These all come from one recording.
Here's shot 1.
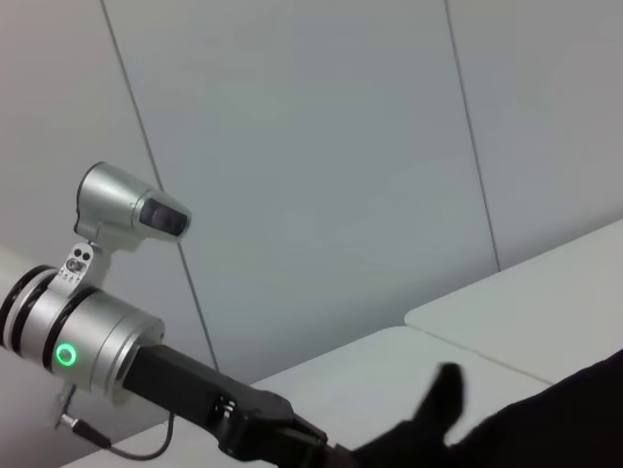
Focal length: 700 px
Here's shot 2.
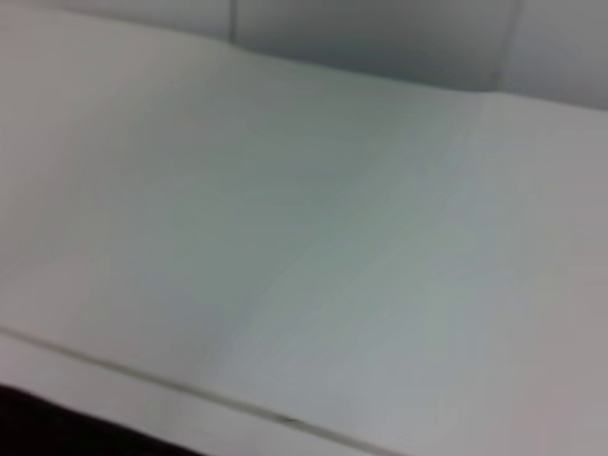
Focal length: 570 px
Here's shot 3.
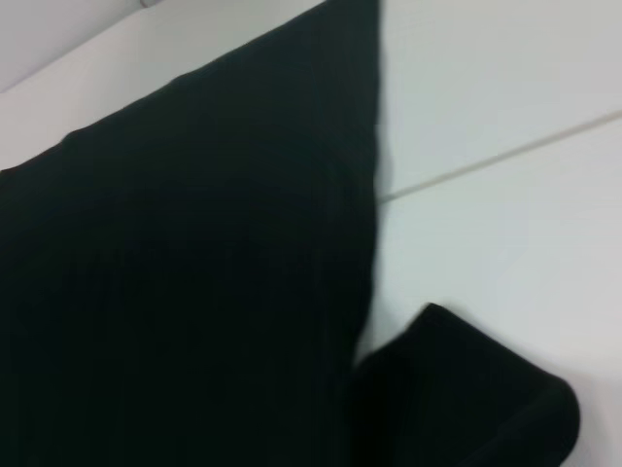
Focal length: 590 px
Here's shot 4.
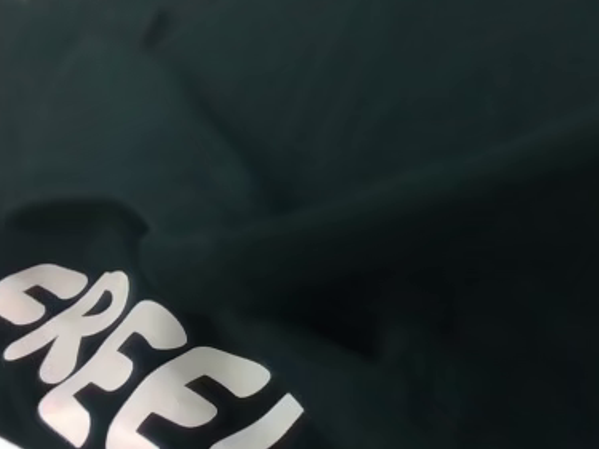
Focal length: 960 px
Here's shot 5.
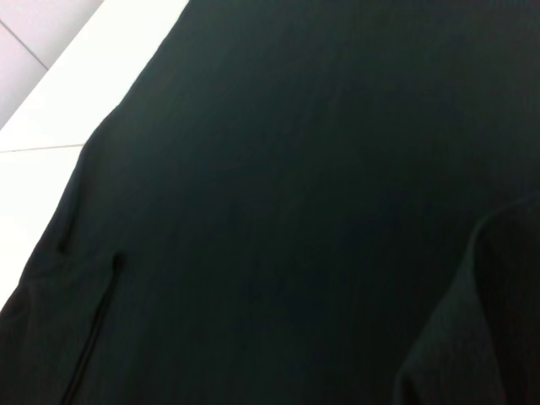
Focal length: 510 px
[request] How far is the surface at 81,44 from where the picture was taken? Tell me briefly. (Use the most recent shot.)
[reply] Close to 79.9cm.
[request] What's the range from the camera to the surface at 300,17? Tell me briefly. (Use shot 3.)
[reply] Around 59.4cm.
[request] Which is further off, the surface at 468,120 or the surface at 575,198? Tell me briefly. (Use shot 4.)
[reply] The surface at 468,120.
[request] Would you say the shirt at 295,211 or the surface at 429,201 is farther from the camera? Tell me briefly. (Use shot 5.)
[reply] The farther one is the shirt at 295,211.
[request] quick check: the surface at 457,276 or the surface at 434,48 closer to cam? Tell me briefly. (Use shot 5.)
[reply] The surface at 457,276 is the nearer one.
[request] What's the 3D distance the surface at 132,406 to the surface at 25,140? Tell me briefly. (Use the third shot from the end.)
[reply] It comes to 56.8cm.
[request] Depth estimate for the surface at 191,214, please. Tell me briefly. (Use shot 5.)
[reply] About 40.3cm.
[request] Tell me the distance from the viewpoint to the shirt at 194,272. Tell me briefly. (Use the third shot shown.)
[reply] Around 41.2cm.
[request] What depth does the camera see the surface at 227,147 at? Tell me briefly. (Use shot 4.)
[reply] Maybe 42.5cm.
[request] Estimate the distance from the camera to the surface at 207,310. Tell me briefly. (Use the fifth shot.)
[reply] It's about 33.4cm away.
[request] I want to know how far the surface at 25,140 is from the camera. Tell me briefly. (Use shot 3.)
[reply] Roughly 79.7cm from the viewpoint.
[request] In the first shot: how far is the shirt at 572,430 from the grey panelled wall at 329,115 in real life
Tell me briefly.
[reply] My estimate is 43.8cm.
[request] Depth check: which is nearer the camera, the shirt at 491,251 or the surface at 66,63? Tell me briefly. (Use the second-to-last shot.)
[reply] Looks like the shirt at 491,251.
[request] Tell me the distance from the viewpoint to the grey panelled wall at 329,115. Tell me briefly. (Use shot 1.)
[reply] Roughly 81.3cm from the viewpoint.
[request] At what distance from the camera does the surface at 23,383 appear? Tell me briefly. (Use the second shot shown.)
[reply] Its depth is about 32.6cm.
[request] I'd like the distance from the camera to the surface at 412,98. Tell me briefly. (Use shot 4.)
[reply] About 38.4cm from the camera.
